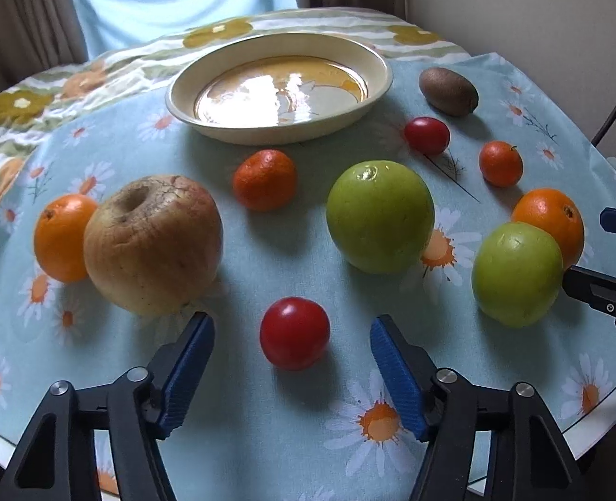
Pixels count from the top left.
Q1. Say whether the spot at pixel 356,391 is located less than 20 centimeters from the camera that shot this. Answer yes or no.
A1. yes

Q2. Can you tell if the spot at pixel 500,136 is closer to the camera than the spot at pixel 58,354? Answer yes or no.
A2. no

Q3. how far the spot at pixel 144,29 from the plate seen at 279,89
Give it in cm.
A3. 145.0 centimeters

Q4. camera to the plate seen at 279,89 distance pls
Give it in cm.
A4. 24.0 centimeters

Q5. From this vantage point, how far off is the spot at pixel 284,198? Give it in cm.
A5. 16.2 centimeters

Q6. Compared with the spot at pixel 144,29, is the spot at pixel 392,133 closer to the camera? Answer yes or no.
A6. yes

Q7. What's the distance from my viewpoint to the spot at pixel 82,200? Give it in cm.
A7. 14.3 centimeters

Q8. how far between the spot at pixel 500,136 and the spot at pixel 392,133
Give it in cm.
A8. 11.7 centimeters

